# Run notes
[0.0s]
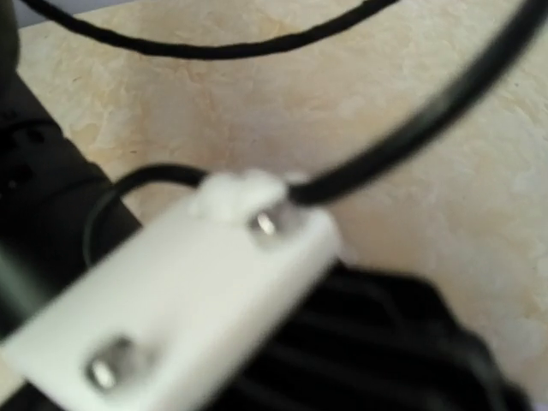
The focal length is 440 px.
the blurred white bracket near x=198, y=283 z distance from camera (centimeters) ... 5.1
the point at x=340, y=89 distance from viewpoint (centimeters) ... 33.1
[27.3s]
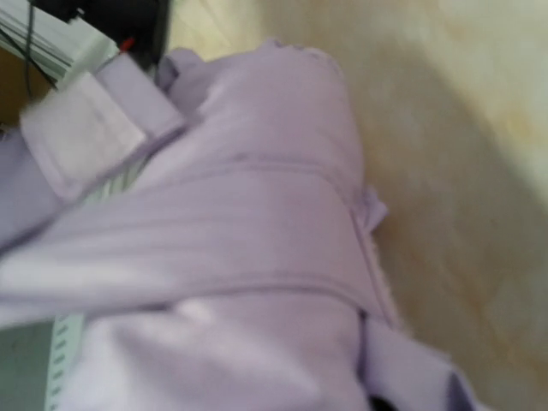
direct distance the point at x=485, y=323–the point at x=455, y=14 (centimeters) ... 12.4
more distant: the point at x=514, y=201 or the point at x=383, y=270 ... point at x=383, y=270
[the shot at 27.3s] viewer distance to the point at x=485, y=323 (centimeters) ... 11.0
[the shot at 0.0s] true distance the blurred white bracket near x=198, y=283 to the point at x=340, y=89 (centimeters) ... 30.4
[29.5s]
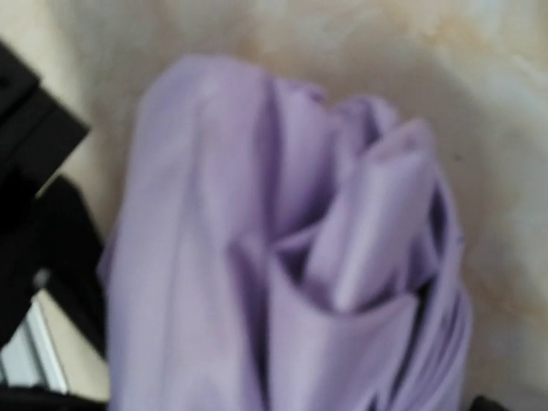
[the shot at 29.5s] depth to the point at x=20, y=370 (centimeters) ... 17.3
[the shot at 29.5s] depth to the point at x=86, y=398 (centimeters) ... 10.1
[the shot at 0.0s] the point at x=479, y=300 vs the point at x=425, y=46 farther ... point at x=425, y=46
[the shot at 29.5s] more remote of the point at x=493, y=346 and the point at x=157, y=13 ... point at x=157, y=13
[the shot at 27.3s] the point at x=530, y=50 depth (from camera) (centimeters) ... 13.3
